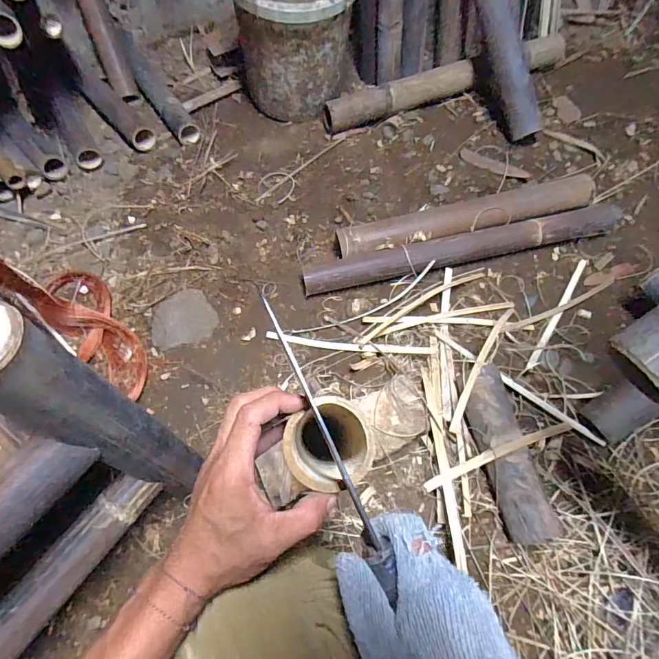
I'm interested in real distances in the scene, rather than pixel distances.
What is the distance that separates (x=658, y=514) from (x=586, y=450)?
12.8cm

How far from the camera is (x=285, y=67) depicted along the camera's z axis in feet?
3.352

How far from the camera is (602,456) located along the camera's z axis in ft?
2.330

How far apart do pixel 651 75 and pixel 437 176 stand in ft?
2.505

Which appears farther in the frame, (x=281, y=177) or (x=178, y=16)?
(x=178, y=16)

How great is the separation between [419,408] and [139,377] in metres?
0.515

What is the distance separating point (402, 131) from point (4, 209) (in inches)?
39.74

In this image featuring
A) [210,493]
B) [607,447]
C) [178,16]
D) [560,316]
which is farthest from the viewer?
[178,16]

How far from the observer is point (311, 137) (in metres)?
1.158

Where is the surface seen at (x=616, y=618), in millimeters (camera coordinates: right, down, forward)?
(399, 402, 593)

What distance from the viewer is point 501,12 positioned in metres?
0.983

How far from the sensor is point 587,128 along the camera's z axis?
1.117m

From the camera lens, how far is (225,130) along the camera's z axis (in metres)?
1.176

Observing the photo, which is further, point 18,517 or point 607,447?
point 607,447

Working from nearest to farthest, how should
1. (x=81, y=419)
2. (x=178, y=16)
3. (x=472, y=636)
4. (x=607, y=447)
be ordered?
(x=472, y=636), (x=81, y=419), (x=607, y=447), (x=178, y=16)

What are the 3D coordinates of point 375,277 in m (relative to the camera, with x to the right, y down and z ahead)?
(0.094, -0.106, 0.867)

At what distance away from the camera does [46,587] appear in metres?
0.498

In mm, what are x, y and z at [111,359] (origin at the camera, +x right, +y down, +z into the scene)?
(-425, 58, 830)

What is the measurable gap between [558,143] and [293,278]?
778 mm

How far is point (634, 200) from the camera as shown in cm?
100.0

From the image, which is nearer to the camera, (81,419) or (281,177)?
(81,419)

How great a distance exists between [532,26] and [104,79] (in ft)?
4.074

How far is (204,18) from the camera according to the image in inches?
54.61
